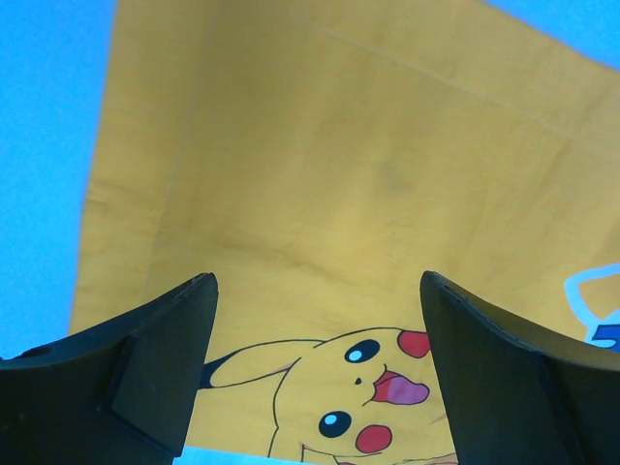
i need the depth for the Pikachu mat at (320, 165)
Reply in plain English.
Its depth is about 9.3 inches.
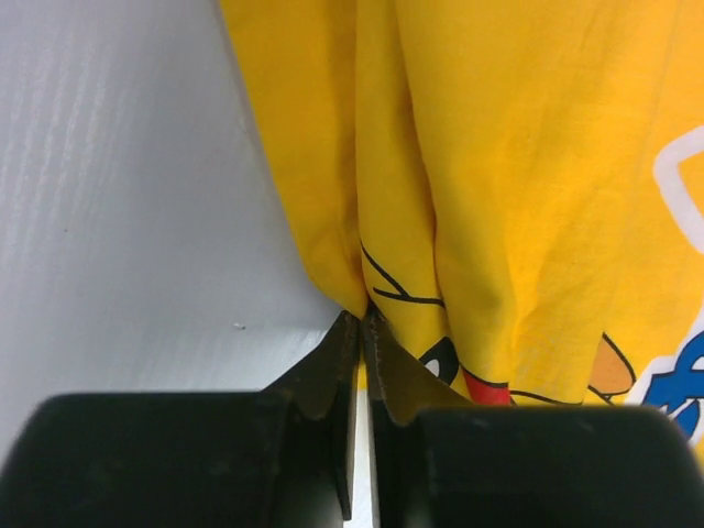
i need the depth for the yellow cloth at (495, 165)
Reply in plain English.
Its depth is about 5.1 inches.
